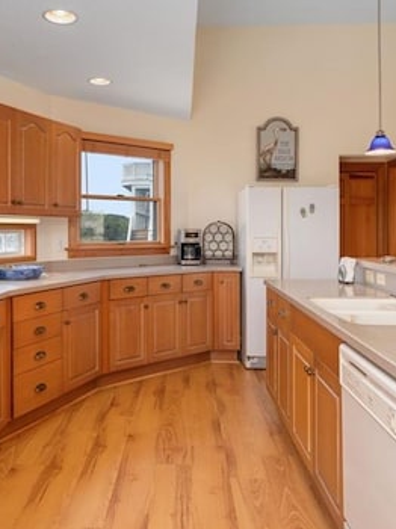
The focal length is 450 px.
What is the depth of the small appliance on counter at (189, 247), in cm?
431.6
